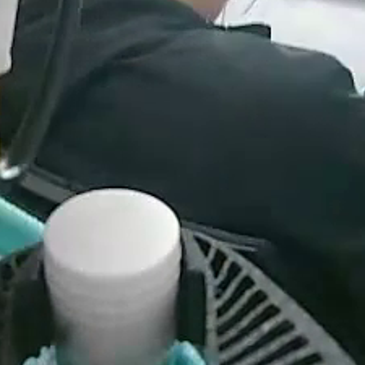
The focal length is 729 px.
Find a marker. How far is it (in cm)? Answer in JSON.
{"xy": [114, 257], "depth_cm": 11.5}
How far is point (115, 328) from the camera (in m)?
0.117
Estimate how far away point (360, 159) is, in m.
0.613
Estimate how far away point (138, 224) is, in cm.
12.2
